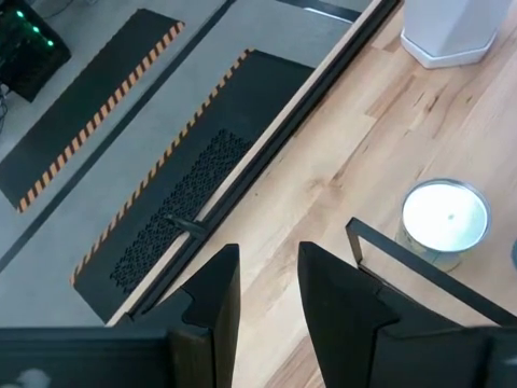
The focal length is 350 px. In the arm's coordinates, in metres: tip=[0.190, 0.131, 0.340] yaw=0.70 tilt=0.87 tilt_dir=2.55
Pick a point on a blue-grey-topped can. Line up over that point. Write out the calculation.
Blue-grey-topped can: pixel (444, 221)
Spot straight below the gripper: (340, 344)
Offset right in the picture ≈ 0.107 m
Offset up in the picture ≈ 0.085 m
Picture right, in the arm's axes = (cos(yaw), sin(yaw)) = (cos(0.70), sin(0.70)) = (0.765, 0.644)
Picture up, in the arm's axes = (-sin(yaw), cos(yaw)) = (-0.644, 0.765)
Move = offset right · picture right + offset up · picture up = 0.107 · (0.765, 0.644) + 0.085 · (-0.644, 0.765) = (0.027, 0.134) m
New position = tip + move = (0.190, 0.131) + (0.027, 0.134) = (0.217, 0.265) m
Distance to move = √(0.027² + 0.134²) = 0.137 m
Lined up to begin with (within 0.02 m)? 0.137 ≥ 0.02, so no
